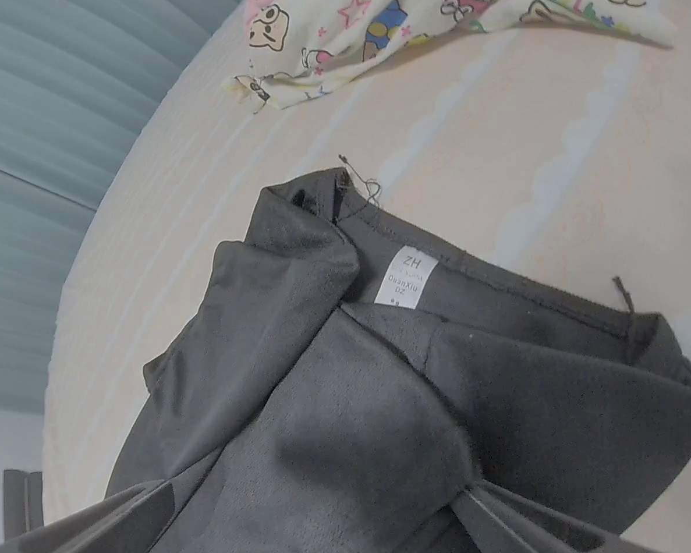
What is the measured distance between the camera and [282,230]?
0.170 meters

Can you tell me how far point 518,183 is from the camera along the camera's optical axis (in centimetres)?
12.6

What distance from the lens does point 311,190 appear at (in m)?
0.172

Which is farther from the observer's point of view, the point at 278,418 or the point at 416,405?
the point at 278,418

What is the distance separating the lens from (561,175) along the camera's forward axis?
0.384ft

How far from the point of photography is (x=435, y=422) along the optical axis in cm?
9.3

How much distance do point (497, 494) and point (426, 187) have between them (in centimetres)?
13.4

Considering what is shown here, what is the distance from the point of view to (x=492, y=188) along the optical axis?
5.23 inches

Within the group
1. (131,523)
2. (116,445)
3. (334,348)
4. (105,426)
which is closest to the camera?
(131,523)

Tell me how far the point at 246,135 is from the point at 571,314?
0.314 m

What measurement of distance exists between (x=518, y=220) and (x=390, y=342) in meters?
0.074

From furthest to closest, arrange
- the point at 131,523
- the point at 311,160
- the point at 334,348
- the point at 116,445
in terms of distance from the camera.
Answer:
the point at 116,445
the point at 311,160
the point at 334,348
the point at 131,523

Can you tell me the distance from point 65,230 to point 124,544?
1.714 meters

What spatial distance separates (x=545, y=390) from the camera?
0.082 metres

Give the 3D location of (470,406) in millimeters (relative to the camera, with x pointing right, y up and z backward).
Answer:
(43, -41, -92)

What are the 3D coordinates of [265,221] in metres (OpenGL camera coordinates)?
(-0.048, 0.034, -0.181)

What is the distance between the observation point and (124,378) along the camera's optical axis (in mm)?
269

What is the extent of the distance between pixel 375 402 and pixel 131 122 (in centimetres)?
158.7

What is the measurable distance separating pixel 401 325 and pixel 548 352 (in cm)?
5.4

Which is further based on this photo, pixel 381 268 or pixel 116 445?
pixel 116 445

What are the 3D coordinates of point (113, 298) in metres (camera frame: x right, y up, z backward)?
(-0.355, -0.022, -0.383)

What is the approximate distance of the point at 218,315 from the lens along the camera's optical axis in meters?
0.183

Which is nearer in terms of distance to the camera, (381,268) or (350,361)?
(350,361)
